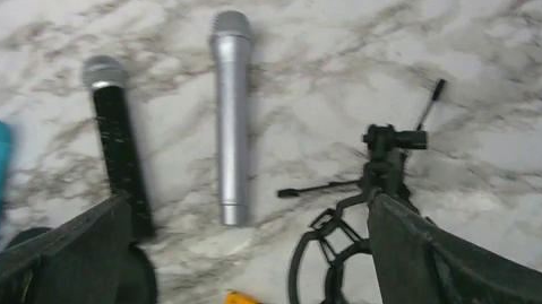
What is the depth gap between the gripper fingertips and the tripod stand located at x=387, y=167, along the approach direction only (mm)? Answer: Roughly 92 millimetres
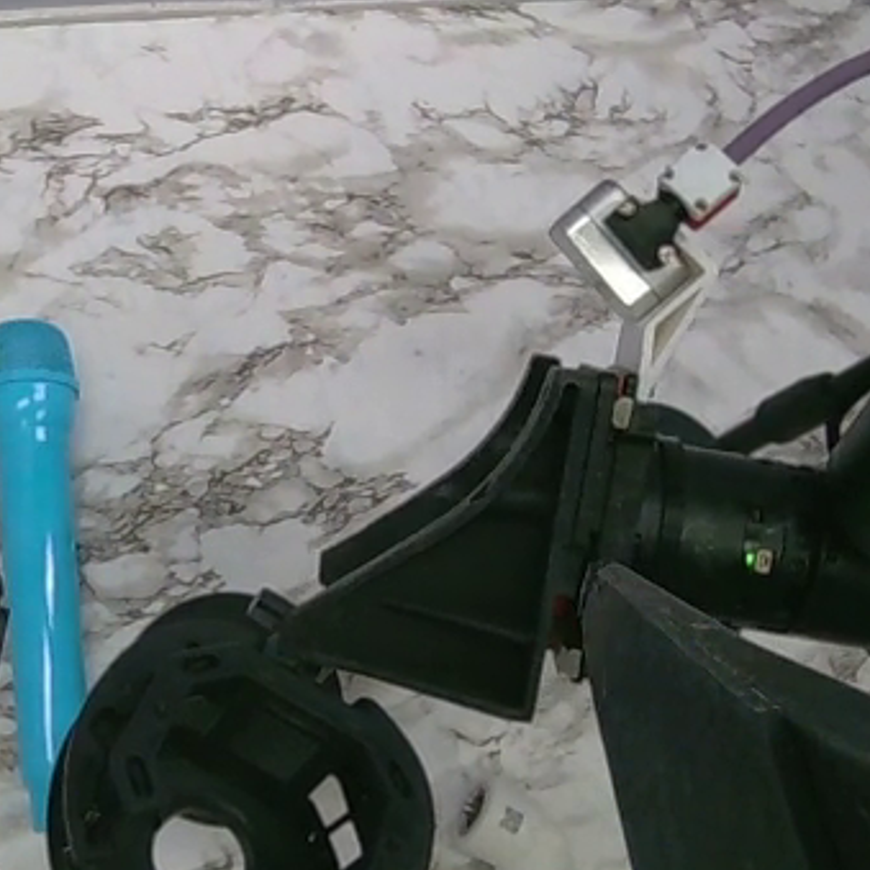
What is the depth gap between the gripper fingertips and the blue microphone, along the approach direction only (mm)? Answer: Roughly 172 millimetres
